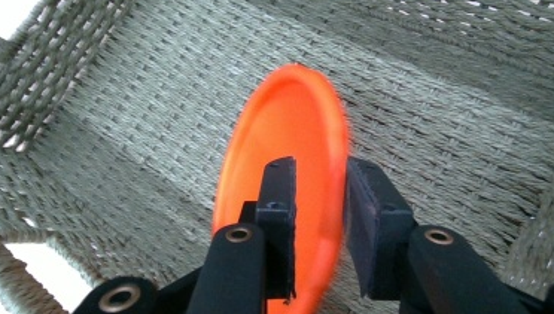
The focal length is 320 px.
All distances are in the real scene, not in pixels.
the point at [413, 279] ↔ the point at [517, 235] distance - 7 inches
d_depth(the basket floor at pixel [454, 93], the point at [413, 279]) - 6 inches
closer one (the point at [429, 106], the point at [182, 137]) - the point at [429, 106]
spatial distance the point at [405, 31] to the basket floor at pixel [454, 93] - 2 inches
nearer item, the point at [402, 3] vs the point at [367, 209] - the point at [367, 209]
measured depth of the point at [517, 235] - 7 inches
